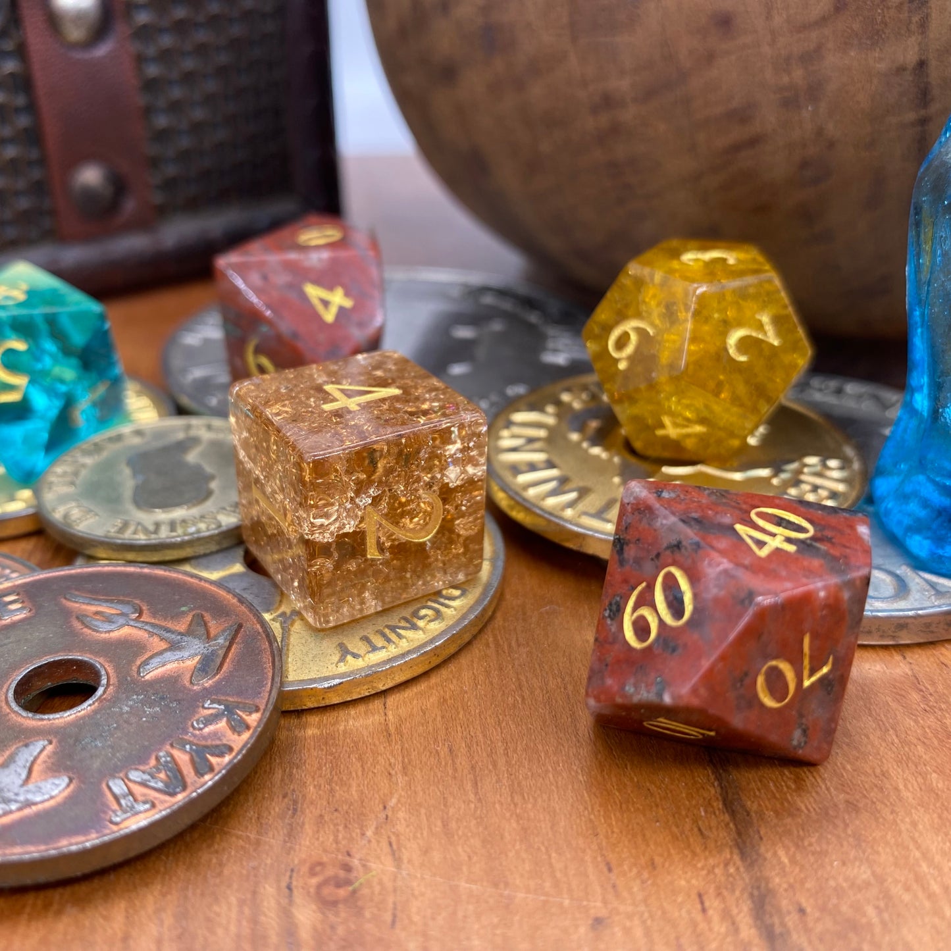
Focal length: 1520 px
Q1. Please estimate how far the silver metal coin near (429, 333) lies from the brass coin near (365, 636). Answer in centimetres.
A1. approximately 5.3 centimetres

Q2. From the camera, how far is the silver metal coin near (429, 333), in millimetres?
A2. approximately 156 millimetres

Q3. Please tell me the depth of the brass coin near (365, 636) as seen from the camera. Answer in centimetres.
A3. approximately 10.9 centimetres

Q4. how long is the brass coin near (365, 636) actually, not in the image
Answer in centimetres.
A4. approximately 3.0 centimetres

